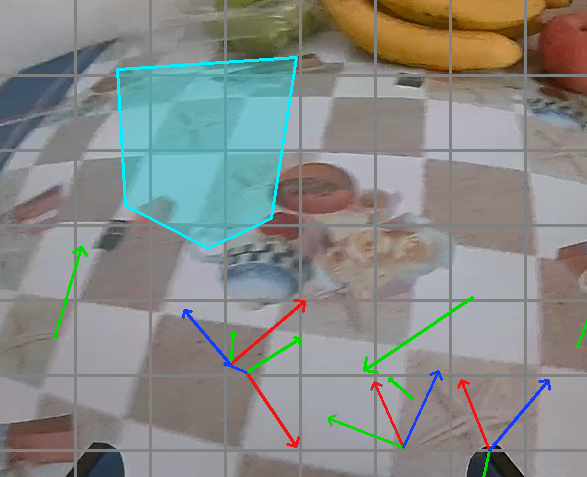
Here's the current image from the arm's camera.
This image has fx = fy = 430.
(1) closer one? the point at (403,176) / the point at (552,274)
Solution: the point at (552,274)
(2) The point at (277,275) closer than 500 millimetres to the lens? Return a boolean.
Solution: true
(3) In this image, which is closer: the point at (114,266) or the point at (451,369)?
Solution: the point at (451,369)
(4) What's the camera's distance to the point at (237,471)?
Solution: approx. 169 millimetres
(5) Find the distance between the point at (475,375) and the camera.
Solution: approx. 177 millimetres
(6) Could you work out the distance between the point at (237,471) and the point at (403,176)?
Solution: approx. 189 millimetres
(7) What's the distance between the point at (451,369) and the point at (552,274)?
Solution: approx. 81 millimetres
